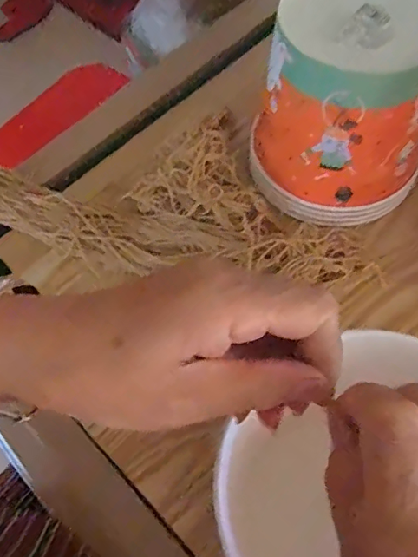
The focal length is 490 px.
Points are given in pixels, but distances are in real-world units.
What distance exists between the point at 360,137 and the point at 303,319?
0.769ft

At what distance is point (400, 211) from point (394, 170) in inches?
2.50

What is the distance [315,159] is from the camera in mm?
398

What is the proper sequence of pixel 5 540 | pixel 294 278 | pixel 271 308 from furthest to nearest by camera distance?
pixel 294 278 > pixel 5 540 > pixel 271 308

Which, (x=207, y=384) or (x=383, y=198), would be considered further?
(x=383, y=198)

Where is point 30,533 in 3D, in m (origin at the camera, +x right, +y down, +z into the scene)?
(-0.130, 0.185, 0.353)

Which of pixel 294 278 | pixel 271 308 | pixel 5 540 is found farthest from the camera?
pixel 294 278

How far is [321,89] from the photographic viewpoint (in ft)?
1.147

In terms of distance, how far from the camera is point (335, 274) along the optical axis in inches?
16.53

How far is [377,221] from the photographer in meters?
0.454

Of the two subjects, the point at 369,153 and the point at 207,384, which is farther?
the point at 369,153

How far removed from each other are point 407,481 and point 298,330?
0.062 metres

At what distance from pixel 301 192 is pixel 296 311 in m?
0.273

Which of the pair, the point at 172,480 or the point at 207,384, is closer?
the point at 207,384

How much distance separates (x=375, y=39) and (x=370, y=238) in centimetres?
16.7

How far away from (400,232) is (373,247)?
3.4cm

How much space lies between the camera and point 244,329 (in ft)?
0.577

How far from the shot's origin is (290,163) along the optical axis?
0.415 meters

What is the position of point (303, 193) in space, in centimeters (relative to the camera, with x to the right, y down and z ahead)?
(8.5, -7.5, 43.3)

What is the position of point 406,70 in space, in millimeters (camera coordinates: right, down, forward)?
(134, -141, 331)

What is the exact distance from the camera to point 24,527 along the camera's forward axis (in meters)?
0.353

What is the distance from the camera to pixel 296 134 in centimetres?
39.2

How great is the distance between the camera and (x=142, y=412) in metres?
0.183
